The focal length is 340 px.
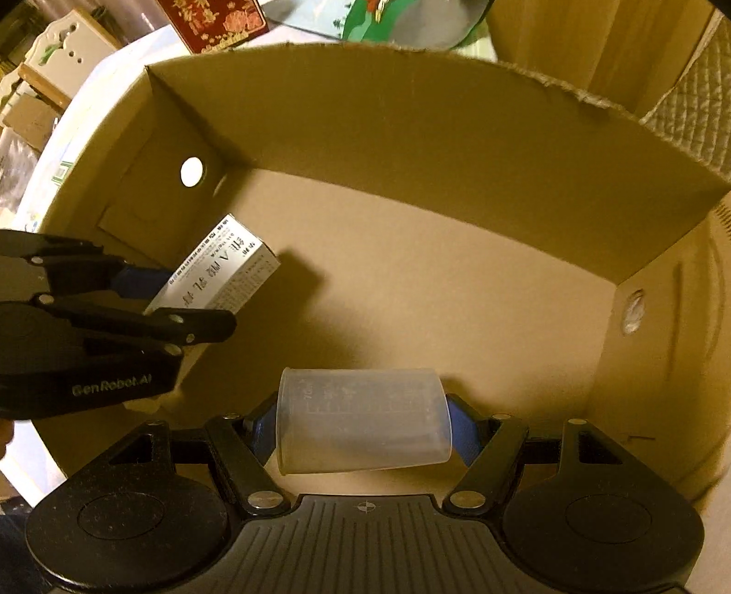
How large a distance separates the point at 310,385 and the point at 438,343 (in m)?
0.097

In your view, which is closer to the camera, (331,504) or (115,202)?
(331,504)

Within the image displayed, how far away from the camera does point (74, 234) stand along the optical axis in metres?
0.156

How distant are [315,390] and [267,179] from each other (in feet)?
0.633

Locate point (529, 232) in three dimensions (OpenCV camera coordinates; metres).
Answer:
(0.097, -0.039, 0.187)

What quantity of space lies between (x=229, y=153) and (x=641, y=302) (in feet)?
0.991

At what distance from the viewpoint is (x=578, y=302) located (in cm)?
18.6

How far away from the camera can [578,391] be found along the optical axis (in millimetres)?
172

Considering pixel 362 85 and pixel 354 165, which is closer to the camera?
pixel 362 85

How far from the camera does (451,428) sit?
0.114 metres

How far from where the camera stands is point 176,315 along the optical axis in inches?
5.25

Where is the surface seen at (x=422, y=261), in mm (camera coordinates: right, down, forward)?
(35, -22, 212)

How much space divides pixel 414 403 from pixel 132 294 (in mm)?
161

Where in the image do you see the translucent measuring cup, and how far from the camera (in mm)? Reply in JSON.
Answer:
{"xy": [362, 417], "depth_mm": 115}

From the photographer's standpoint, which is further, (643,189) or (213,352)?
(213,352)

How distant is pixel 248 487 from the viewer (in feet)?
0.192

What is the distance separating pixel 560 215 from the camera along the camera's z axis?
15.6 centimetres

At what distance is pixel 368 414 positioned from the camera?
4.55 inches
